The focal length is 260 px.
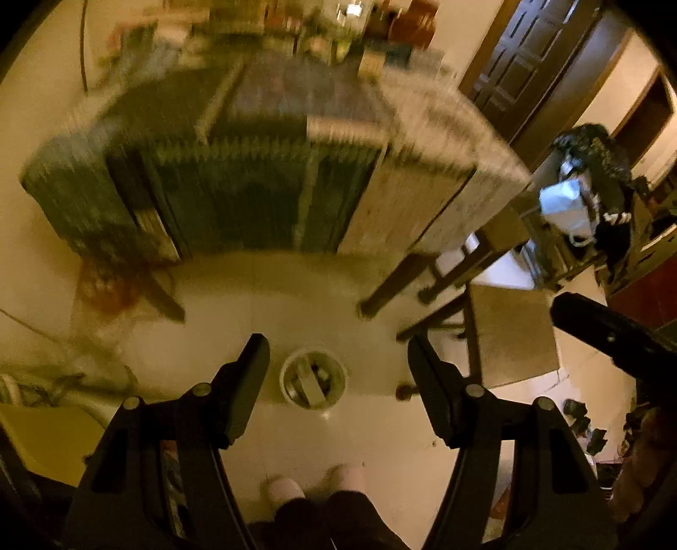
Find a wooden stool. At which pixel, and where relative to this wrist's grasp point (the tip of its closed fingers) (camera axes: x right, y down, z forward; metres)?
(511,334), offset (0.411, 0.114, 0.377)

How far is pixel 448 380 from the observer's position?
0.268ft

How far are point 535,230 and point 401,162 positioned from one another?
5.173ft

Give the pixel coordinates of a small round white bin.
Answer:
(284, 382)

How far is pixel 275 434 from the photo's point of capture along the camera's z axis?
0.68m

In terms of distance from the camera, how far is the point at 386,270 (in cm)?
103.6

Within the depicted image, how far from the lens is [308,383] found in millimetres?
710

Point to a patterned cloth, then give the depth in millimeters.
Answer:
(253, 204), 289 millimeters

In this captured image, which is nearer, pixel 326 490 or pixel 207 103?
pixel 207 103

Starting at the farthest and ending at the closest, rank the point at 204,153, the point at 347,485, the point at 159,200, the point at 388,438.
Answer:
the point at 388,438, the point at 347,485, the point at 159,200, the point at 204,153

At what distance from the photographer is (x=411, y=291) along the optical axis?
3.351ft

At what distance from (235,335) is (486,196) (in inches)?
30.80

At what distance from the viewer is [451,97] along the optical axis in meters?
0.39

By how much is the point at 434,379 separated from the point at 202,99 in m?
0.34

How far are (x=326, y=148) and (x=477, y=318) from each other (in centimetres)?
47.1

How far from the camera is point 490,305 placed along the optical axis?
0.53 m

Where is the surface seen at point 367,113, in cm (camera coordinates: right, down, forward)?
(3.3, -18.4, 25.9)

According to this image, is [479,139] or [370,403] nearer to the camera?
[479,139]

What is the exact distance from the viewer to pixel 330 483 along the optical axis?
0.63 m

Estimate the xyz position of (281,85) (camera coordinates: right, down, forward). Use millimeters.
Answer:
(-72, -235, 259)
